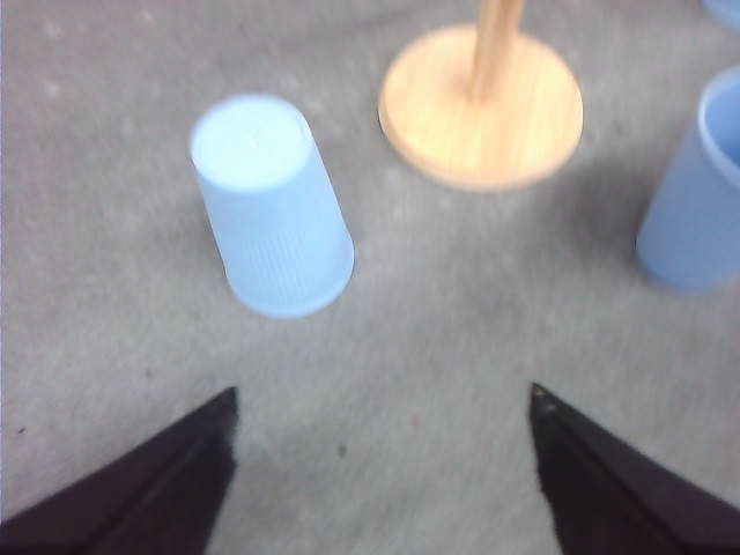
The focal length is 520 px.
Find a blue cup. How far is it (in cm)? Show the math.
Location: (283, 242)
Edge pixels: (212, 227), (330, 184)
Size in the image = sqrt((330 - 212)^2 + (227 - 184)^2) = 126 px
Actual size ≈ 6.6 cm
Depth = focal length * actual size / size in the image = 520 * 6.6 / 126 = 27.2 cm
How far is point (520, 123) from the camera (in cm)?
38.3
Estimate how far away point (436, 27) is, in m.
0.454
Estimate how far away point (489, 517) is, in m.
0.272
